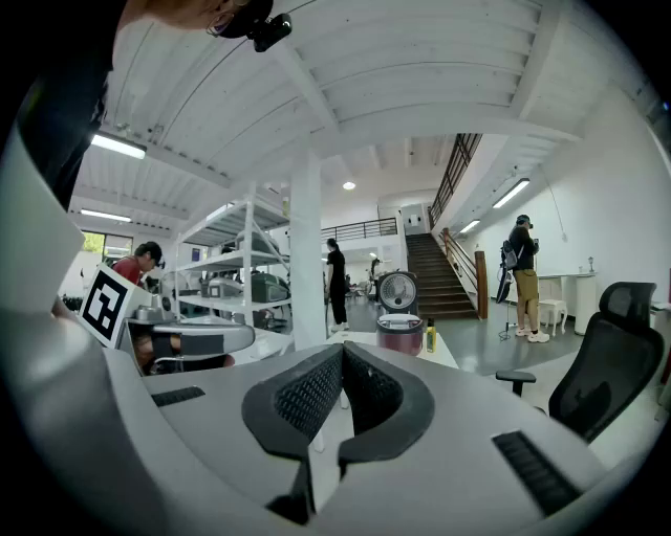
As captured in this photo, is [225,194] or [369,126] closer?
[369,126]

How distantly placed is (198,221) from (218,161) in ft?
6.333

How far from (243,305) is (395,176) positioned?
6902 millimetres

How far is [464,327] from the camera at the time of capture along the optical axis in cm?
220.8

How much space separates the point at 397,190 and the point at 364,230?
7.328 feet

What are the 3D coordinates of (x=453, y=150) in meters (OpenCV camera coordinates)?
(2.596, -2.744, 2.755)

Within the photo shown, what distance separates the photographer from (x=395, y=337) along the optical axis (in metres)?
0.682

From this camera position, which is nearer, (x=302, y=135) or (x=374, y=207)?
(x=302, y=135)

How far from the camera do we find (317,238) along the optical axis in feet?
5.145

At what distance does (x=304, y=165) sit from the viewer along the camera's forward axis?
1.493m

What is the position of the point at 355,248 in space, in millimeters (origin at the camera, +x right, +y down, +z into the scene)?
(575, -794, 6889)

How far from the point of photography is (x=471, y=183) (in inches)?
92.63

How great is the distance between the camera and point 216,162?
166.0cm

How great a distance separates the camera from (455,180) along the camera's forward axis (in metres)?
3.123

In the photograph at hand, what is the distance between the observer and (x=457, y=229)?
432.2 centimetres

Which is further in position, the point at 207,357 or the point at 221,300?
the point at 221,300

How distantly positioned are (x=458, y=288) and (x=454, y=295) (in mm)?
275

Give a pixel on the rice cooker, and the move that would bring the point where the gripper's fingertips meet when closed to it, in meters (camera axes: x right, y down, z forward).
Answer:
(398,333), offset (0.265, 0.255, 0.569)
